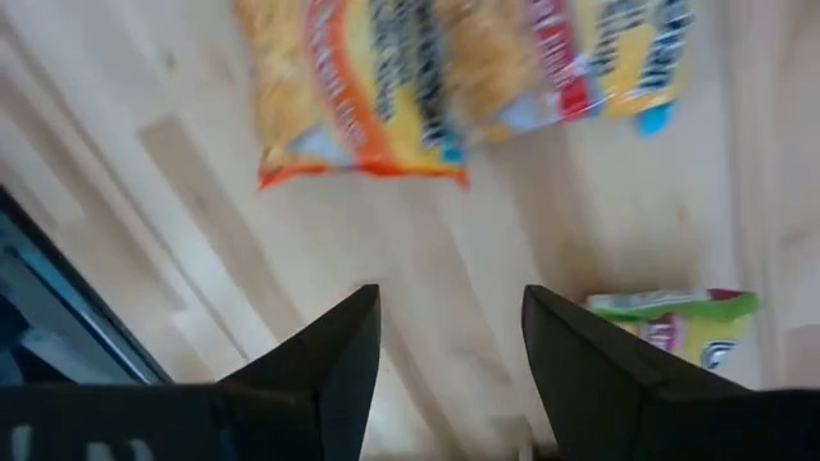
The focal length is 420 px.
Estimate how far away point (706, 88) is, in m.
0.206
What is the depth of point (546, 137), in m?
0.232
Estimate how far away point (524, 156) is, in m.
0.240
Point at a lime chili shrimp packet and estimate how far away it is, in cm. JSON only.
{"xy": [351, 101], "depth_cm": 19.9}
